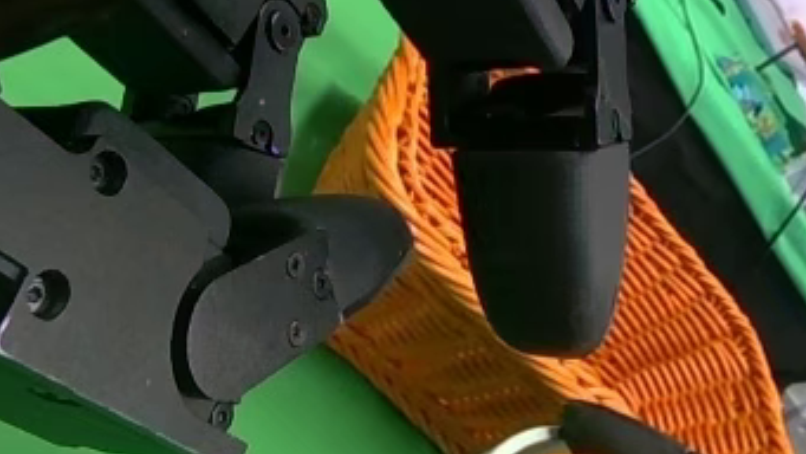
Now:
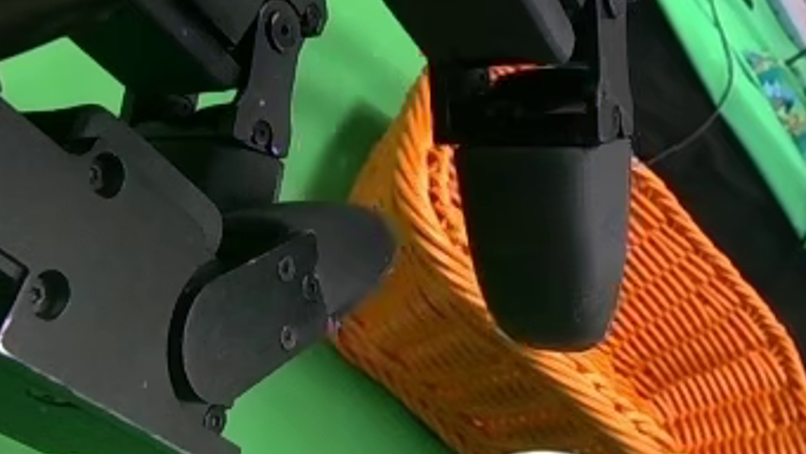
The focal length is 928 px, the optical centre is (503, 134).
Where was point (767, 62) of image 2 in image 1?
[737, 66]
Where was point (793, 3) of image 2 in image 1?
[764, 11]
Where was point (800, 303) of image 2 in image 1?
[765, 305]
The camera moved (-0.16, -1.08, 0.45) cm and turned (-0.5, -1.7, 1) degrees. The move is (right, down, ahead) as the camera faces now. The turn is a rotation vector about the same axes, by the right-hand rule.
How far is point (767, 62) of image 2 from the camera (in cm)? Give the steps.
Match in image 1: (737, 66)
Lens distortion: small
Corrected for the turn = (737, 66) rotated by (0.5, 1.7, -1) degrees = (765, 53)
Shift in y = 53 - 62 = -9 px, too small to triangulate
Depth ≈ 107.4 cm
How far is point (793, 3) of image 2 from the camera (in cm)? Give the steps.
Match in image 1: (764, 11)
Lens distortion: small
Corrected for the turn = (764, 11) rotated by (0.5, 1.7, -1) degrees = (792, -3)
Shift in y = -3 - 3 = -6 px, too small to triangulate
Depth ≈ 171.0 cm
